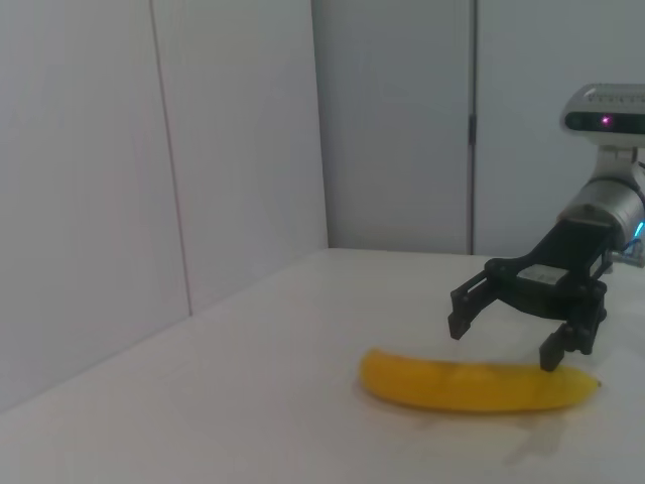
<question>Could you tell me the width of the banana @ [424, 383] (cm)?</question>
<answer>3.8 centimetres</answer>
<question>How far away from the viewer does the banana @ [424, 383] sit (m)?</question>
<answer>0.484 metres</answer>
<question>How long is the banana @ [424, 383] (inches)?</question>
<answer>7.1 inches</answer>
